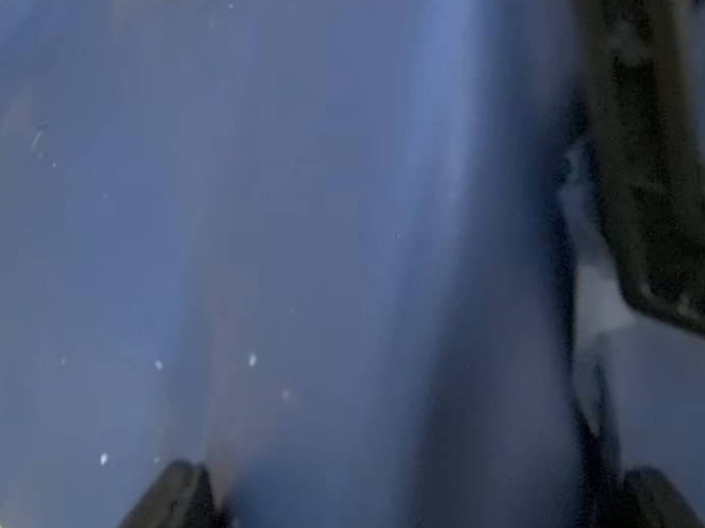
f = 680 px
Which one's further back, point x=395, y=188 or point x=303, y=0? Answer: point x=303, y=0
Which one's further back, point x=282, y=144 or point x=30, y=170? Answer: point x=30, y=170
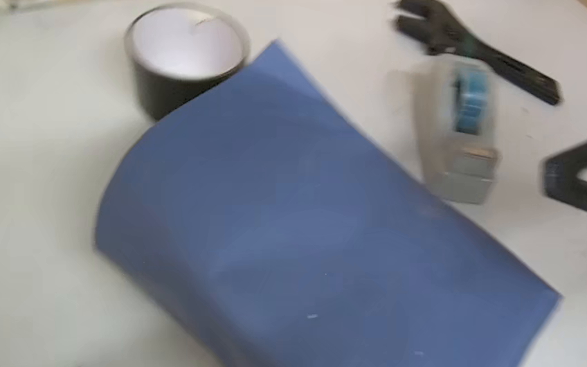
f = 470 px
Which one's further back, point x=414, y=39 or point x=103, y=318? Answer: point x=414, y=39
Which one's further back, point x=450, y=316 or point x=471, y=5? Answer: point x=471, y=5
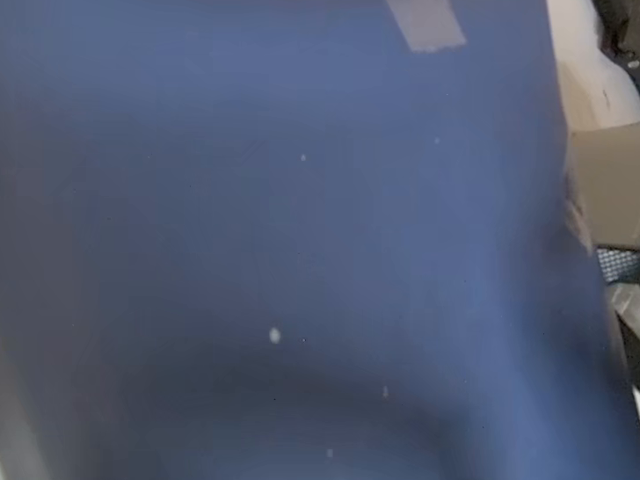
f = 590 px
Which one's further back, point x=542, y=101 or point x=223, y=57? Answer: point x=542, y=101
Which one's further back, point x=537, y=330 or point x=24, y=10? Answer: point x=537, y=330
